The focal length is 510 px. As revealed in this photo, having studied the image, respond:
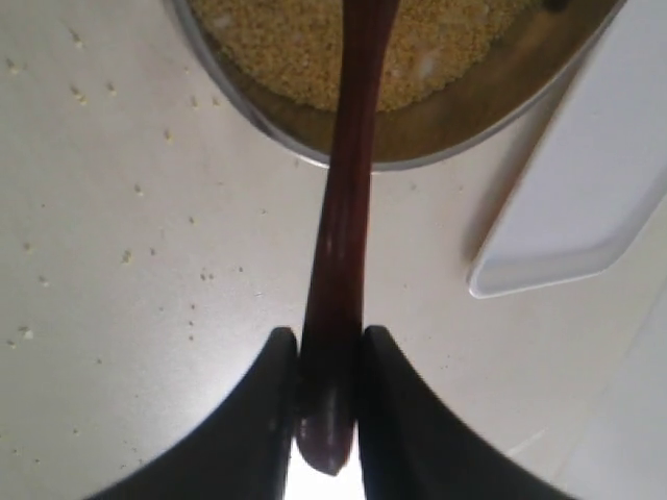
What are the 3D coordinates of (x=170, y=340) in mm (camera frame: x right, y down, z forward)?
(-72, 50, 232)

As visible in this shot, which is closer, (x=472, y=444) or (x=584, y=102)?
(x=472, y=444)

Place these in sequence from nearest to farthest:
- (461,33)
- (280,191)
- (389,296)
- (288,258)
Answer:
1. (461,33)
2. (280,191)
3. (288,258)
4. (389,296)

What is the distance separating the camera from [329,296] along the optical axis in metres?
0.107

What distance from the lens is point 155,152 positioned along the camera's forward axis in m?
0.174

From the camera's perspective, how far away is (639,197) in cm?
40.4

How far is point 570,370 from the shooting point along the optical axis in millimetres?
607

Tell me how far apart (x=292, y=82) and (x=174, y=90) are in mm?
51

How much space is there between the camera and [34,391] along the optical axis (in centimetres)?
20.9

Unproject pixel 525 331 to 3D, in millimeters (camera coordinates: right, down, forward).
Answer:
(173, 92, 460)

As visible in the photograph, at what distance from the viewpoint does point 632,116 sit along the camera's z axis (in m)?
0.323

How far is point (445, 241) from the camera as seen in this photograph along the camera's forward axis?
0.303 meters

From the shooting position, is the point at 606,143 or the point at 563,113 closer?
the point at 563,113

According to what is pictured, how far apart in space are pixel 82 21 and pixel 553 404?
0.690 m

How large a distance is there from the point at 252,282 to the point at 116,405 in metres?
0.085

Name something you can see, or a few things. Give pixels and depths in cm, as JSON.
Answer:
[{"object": "wooden spoon", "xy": [348, 207], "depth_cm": 10.7}, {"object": "white tray", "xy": [594, 189], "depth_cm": 35.7}, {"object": "millet", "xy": [281, 52], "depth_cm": 12.6}, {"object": "metal bowl", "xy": [459, 145], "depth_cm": 15.2}]

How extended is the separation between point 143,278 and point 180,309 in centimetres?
2.8

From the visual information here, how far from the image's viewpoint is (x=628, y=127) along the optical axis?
329mm
